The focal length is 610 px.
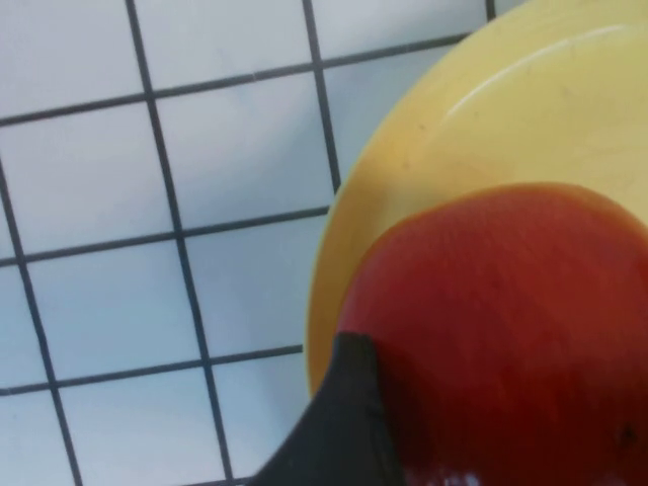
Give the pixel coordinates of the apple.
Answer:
[506, 334]

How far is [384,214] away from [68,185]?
9.9cm

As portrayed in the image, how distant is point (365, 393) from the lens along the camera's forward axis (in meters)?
0.092

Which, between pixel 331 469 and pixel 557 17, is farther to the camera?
pixel 557 17

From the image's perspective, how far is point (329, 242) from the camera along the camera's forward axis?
0.171m

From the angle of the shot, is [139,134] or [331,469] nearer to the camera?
[331,469]

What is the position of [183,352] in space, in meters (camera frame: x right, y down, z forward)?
(-0.044, 0.033, 0.198)

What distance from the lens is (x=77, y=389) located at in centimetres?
20.4

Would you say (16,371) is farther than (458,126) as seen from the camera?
Yes

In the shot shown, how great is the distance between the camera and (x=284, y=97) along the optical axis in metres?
0.181

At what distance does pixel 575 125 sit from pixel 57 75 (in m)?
0.152

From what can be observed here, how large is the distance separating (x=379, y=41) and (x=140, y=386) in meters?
0.131

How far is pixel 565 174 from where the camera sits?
171mm

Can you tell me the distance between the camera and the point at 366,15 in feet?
0.570

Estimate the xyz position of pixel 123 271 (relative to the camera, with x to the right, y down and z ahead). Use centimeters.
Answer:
(-6.3, 0.7, 19.5)

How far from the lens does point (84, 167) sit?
0.191 metres

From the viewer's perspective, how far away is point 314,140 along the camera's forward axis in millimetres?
182

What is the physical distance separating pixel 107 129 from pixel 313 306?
3.28 inches
